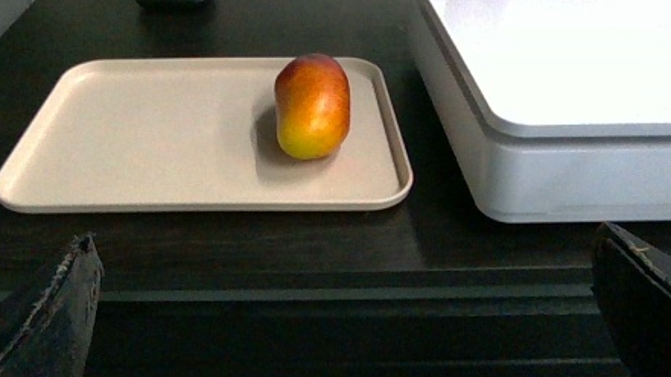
Straight-line from the fingertips, is the beige tray near column 137, row 140 further than 0.8 metres away?
1) Yes
2) No
2
Is the direct distance between the dark red mango and the gripper's fingertips at most 0.2 metres?
1) No
2) Yes
1
